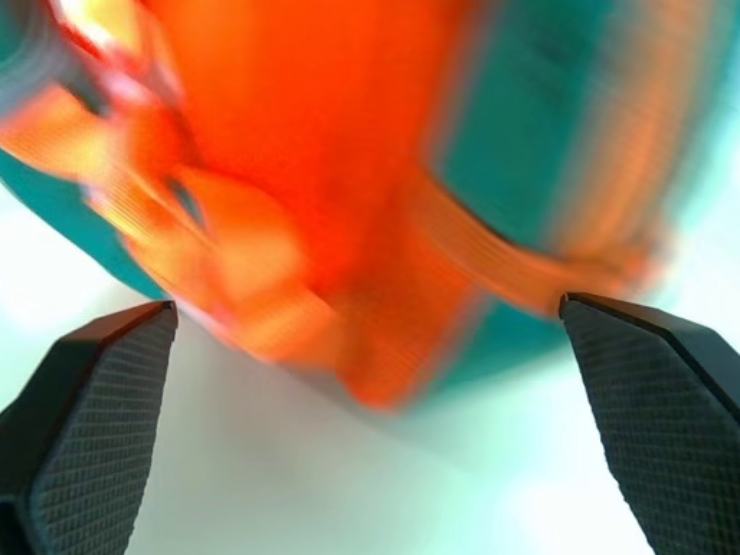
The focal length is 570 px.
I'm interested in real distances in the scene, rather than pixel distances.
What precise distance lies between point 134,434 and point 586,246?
0.08m

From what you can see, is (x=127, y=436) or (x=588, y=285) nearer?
(x=127, y=436)

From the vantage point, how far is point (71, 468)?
0.06 meters

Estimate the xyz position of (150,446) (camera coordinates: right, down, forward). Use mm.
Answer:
(-36, 28, 90)

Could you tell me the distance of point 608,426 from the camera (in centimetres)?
9.3

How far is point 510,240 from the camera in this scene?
0.361ft

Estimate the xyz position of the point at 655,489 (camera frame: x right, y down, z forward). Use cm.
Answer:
(3.9, 2.9, 8.0)

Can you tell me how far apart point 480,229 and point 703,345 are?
0.05 metres

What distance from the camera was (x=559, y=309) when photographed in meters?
0.10

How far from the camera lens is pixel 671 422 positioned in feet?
0.25

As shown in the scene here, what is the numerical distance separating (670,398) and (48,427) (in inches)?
3.00

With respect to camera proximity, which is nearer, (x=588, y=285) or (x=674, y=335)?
(x=674, y=335)

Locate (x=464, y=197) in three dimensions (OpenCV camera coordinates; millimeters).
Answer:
(18, -15, 109)

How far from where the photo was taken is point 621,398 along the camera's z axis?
8.9 centimetres

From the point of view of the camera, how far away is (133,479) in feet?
0.27

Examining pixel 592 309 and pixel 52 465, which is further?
pixel 592 309

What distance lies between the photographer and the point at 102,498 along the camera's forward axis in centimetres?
7.0

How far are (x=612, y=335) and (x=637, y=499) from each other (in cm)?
2.4

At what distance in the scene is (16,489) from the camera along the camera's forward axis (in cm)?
5.4
